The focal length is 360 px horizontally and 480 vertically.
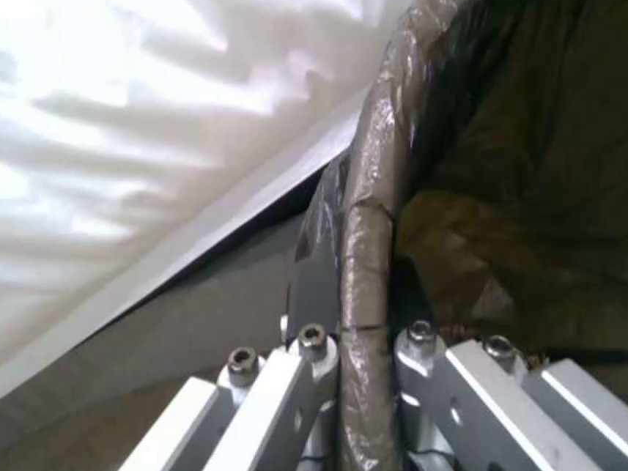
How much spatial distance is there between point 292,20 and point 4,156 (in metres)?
0.248

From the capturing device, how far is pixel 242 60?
0.318 metres

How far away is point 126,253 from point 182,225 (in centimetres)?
5.5

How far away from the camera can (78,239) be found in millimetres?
322

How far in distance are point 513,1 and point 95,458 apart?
73.3 cm

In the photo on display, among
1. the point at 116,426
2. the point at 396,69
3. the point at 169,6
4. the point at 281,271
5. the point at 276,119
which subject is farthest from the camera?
the point at 116,426

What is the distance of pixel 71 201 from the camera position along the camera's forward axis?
30.8 centimetres

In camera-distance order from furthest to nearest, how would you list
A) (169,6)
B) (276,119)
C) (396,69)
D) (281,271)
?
(281,271) → (276,119) → (169,6) → (396,69)

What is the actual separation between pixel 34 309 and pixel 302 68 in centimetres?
30.9

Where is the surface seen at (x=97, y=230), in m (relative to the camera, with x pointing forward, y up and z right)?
(0.325, 0.003, -0.197)

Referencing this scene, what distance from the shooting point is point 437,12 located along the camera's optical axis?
0.129 metres

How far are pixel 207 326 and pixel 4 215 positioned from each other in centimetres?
28.7

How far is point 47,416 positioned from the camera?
2.057ft

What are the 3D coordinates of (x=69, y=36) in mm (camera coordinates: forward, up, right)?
(269, 113, -184)

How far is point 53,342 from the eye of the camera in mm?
379

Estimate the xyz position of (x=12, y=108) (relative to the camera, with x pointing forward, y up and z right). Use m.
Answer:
(0.272, 0.073, -0.231)

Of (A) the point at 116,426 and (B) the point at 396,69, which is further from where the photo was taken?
(A) the point at 116,426

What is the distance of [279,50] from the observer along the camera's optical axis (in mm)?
327

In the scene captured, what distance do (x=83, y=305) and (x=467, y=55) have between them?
1.267 feet

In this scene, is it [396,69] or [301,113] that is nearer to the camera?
[396,69]

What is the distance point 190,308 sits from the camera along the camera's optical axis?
0.510 metres

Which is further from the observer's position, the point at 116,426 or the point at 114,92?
the point at 116,426

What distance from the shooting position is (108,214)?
32.3cm
